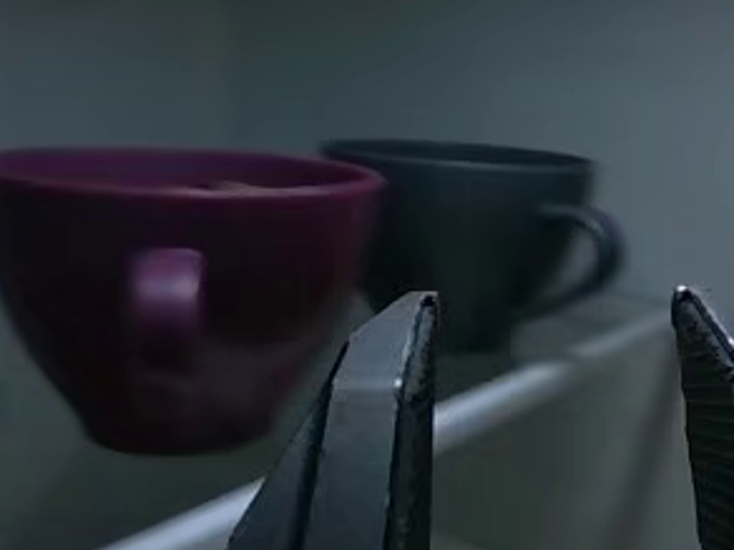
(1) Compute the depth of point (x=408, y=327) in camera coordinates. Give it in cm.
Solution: That's 9.7 cm.
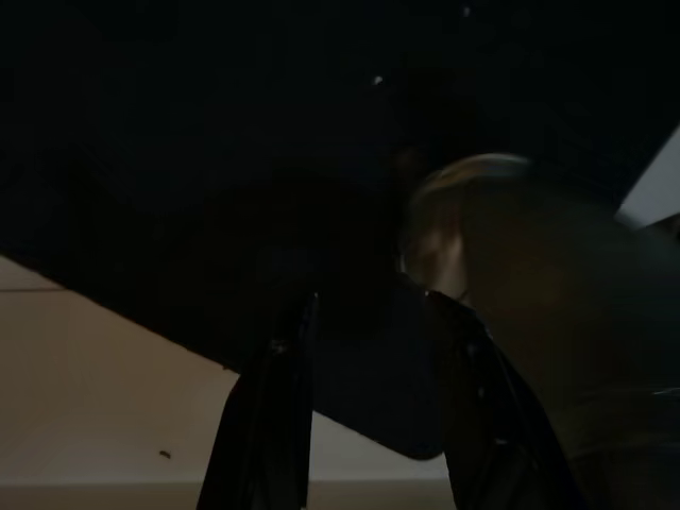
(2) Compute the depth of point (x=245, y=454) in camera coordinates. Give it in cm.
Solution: That's 6.3 cm.
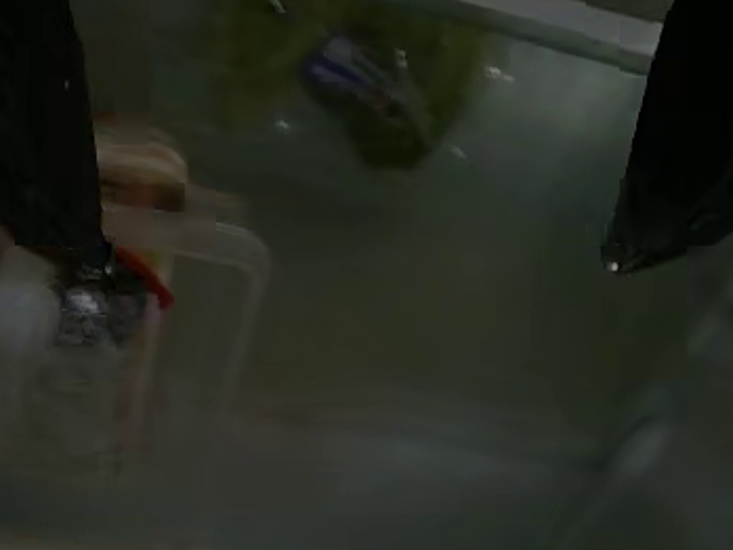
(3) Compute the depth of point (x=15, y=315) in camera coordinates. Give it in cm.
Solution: That's 24.5 cm.
